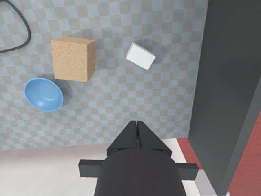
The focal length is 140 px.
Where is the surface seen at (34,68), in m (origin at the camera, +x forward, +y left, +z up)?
(0.375, 0.253, 0.077)

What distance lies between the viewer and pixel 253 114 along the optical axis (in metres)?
0.232

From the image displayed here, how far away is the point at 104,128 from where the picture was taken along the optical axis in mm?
471

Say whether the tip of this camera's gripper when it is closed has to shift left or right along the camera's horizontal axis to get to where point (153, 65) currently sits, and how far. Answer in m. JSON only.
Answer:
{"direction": "right", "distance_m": 0.053}

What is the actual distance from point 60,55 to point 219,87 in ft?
1.075

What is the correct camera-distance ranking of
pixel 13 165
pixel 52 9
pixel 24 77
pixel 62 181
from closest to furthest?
pixel 52 9, pixel 24 77, pixel 62 181, pixel 13 165

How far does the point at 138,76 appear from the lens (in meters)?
0.391

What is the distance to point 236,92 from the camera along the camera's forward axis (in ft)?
0.817

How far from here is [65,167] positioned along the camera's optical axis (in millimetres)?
613

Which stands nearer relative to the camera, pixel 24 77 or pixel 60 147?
pixel 24 77

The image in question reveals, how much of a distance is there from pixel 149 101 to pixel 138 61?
14.5 centimetres

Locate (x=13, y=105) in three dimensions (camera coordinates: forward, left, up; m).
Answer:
(0.423, 0.346, -0.021)

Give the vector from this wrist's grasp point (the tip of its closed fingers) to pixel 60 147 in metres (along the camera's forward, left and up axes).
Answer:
(0.555, 0.359, -0.219)

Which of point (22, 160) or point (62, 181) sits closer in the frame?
point (62, 181)

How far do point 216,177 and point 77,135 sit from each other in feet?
1.351

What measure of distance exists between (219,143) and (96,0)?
1.350ft

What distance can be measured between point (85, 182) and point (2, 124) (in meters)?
0.346

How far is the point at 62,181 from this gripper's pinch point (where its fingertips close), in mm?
564

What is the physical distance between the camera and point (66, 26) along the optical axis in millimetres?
331

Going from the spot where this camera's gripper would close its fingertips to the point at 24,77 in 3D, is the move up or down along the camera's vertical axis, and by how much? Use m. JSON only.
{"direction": "up", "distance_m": 0.086}

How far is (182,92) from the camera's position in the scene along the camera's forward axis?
0.417m

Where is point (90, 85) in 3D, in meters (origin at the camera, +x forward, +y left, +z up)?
(0.400, 0.112, 0.035)

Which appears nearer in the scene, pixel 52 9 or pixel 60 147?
pixel 52 9

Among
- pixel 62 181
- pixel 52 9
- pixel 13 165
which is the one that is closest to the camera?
pixel 52 9

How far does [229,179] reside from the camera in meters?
0.310

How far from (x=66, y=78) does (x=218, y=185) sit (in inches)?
16.35

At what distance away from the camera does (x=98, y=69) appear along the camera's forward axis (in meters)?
0.379
